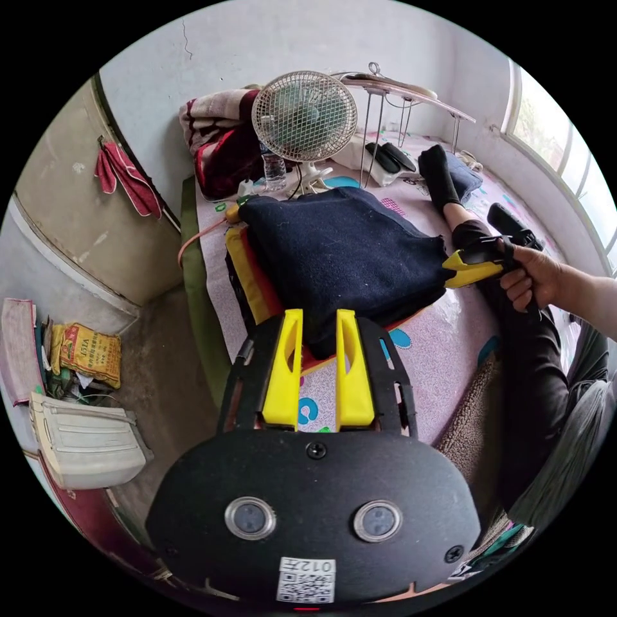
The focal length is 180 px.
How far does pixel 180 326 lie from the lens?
4.122ft

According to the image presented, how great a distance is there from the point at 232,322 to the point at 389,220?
0.354m

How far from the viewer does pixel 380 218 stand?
0.275 m

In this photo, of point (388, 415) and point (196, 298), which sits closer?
point (388, 415)

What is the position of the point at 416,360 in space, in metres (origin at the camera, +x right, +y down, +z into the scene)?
(0.204, 0.093, 0.309)

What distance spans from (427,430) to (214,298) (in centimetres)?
51.0

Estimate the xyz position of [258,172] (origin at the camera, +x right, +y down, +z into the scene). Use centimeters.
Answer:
(-20.2, -52.7, 54.3)

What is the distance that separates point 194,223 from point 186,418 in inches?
50.74

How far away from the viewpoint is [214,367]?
1.051ft

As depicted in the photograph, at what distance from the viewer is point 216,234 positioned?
457mm

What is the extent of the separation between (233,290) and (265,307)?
93 millimetres

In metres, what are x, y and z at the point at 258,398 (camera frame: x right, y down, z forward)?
(-0.022, 0.035, 0.067)

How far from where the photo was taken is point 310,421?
275mm

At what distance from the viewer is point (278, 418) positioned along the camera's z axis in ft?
0.205

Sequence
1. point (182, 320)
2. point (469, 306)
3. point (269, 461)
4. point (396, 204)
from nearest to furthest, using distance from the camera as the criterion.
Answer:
point (269, 461), point (469, 306), point (396, 204), point (182, 320)

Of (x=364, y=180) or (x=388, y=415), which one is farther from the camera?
(x=364, y=180)

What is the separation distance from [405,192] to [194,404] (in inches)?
67.02

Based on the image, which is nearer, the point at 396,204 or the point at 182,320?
the point at 396,204

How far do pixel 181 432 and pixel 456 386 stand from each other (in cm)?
160.6

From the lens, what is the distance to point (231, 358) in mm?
320

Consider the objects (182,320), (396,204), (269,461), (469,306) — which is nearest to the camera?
(269,461)

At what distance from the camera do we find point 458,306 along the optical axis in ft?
1.146

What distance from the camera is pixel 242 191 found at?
19.69 inches
